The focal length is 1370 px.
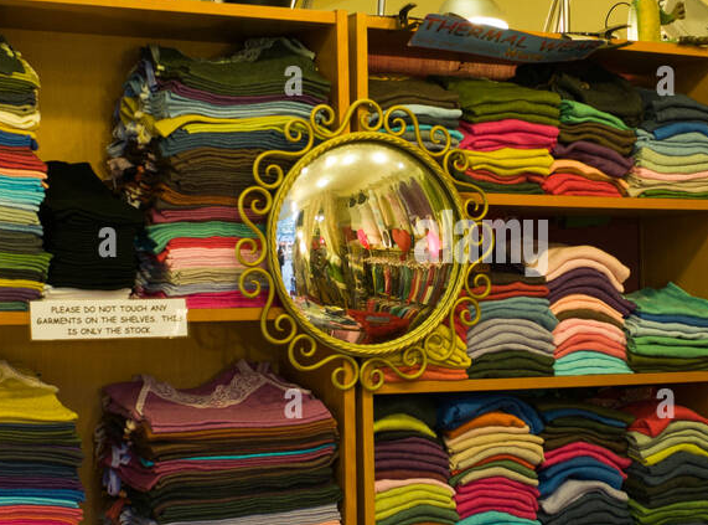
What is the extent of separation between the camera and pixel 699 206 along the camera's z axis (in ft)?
10.5

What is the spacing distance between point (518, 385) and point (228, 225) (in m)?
0.73

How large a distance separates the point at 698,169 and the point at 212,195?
3.86 feet

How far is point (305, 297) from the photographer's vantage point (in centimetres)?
285

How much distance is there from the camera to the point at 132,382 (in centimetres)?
295

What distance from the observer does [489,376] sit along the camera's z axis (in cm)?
300

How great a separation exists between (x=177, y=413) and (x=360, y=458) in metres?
0.40

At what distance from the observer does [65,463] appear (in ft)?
8.82

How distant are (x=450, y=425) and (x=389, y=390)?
0.20 m

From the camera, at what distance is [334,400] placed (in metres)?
2.91

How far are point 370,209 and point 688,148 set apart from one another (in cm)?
83

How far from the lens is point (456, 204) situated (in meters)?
2.95

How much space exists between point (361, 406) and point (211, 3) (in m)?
0.88

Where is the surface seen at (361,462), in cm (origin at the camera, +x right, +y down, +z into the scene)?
(2, 42, 288)

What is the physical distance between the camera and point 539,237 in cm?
317

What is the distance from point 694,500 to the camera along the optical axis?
3.14 m

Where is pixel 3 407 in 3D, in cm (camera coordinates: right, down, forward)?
(-66, 28, 265)

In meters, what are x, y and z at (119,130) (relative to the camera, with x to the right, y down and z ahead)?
(-0.49, -0.27, 2.92)
